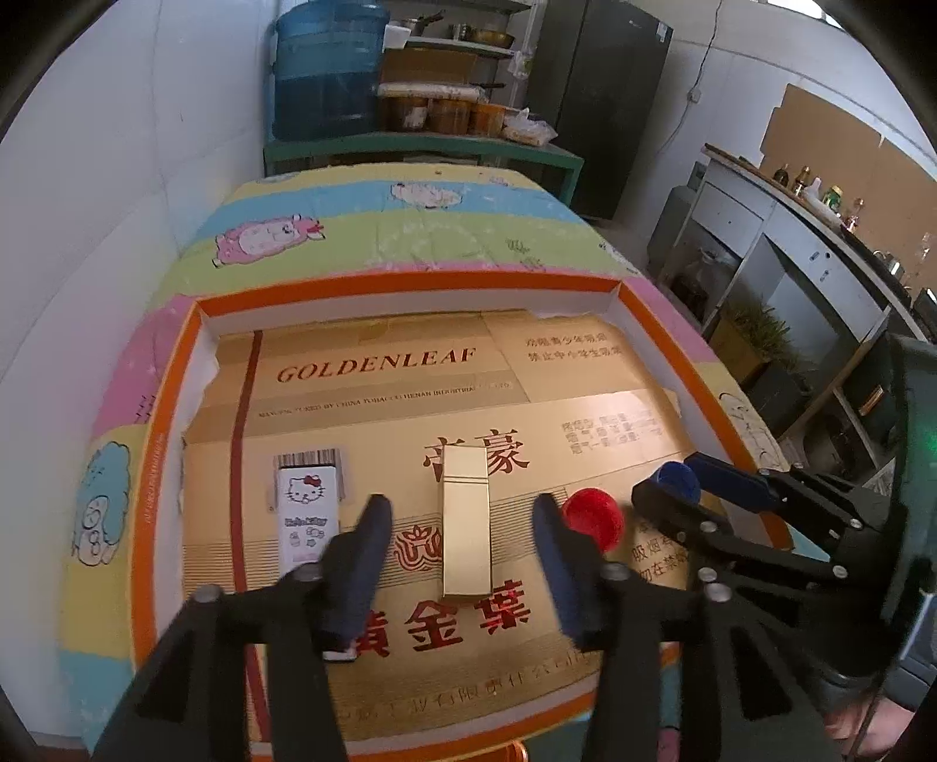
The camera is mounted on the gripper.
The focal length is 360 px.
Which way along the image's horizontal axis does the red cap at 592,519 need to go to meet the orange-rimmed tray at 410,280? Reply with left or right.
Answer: left
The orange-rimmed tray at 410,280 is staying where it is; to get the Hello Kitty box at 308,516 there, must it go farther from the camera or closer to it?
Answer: farther
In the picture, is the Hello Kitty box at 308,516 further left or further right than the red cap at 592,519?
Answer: left
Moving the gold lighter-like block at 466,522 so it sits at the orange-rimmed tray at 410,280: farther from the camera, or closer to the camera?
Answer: farther
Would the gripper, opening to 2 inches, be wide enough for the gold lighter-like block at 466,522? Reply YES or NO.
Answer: YES.
